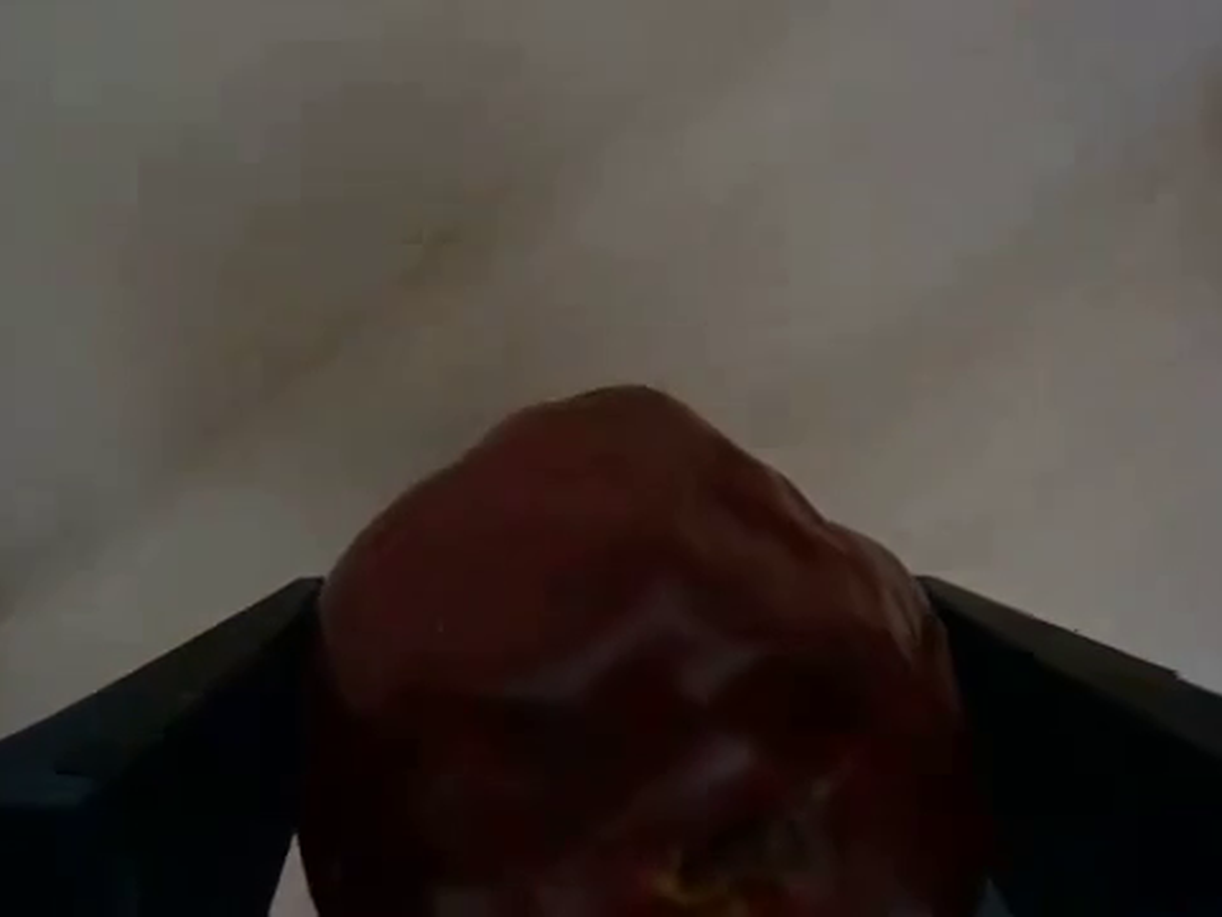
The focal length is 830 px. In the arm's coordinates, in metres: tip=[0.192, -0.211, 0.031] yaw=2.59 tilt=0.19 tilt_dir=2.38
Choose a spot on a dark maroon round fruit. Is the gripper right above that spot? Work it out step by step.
Dark maroon round fruit: at (637, 666)
Spot straight below the gripper: (626, 610)
Gap right in the image ≈ -0.010 m
Gap up in the image ≈ 0.020 m (measured in the arm's xy plane; from this camera angle, the point appears below the landing spot)
Image right, in the arm's axes = (cos(yaw), sin(yaw)) = (cos(2.59), sin(2.59)) = (-0.852, 0.524)
Image up, in the arm's axes = (-sin(yaw), cos(yaw)) = (-0.524, -0.852)
Move = gap right × image right + gap up × image up = -0.010 × (-0.852, 0.524) + 0.020 × (-0.524, -0.852) = (-0.002, -0.022) m
Goal = tip + move = (0.192, -0.211) + (-0.002, -0.022) = (0.190, -0.233) m
Distance to move = √((-0.002)² + (-0.022)²) = 0.022 m
Lined up (within 0.02 m)? 0.022 ≥ 0.02, so no
